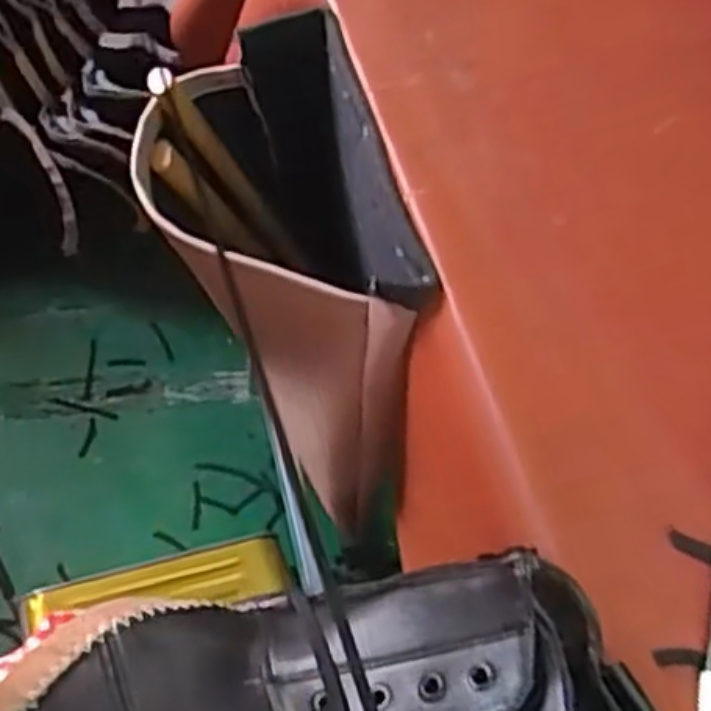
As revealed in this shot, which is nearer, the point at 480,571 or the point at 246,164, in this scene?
the point at 480,571

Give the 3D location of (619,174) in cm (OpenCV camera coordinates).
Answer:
(13.7, -9.6, 52.6)

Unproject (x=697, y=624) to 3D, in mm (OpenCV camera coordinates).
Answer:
(131, 103, 411)

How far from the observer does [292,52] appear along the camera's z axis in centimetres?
58.4

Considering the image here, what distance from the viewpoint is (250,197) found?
0.668 meters

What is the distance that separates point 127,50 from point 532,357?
2.630 ft

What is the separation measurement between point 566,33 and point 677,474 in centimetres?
27.5

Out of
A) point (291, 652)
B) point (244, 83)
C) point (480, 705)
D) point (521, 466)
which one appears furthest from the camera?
point (244, 83)

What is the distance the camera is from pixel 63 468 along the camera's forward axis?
1134 mm

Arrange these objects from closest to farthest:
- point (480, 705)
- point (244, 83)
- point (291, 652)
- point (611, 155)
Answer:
point (480, 705)
point (291, 652)
point (611, 155)
point (244, 83)

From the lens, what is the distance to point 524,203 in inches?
20.11

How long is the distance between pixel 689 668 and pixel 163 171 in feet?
1.259

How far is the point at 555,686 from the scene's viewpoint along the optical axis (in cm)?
35.5

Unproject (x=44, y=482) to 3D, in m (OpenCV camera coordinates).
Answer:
(-0.358, 0.145, 1.123)

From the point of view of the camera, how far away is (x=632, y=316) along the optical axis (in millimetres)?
487

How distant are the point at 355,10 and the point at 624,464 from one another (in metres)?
0.302

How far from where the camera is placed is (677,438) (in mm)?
458

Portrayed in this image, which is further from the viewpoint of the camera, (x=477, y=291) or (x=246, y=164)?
(x=246, y=164)

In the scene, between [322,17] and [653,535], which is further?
[322,17]

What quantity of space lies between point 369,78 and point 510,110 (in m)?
0.079

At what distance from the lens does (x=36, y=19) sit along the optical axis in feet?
3.783

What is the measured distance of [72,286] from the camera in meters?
1.228

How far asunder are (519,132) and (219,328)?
743mm
